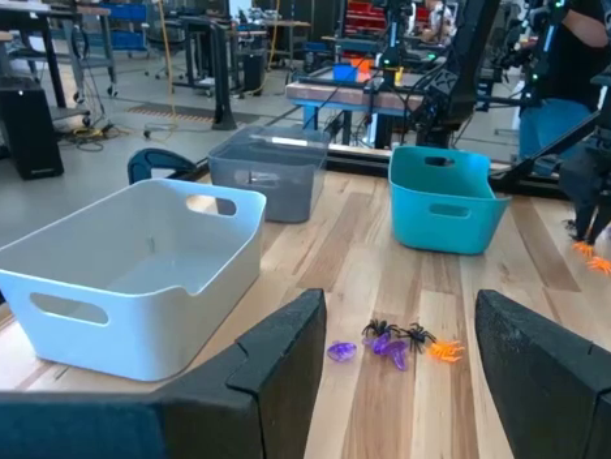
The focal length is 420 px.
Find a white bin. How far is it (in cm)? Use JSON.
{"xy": [127, 279], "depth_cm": 40.9}
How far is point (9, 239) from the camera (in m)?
2.14
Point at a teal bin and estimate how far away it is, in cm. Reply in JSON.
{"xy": [448, 209], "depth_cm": 48.2}
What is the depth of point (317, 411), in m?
0.29
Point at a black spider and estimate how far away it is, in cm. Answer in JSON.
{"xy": [417, 334], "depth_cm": 37.2}
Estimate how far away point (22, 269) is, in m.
0.31
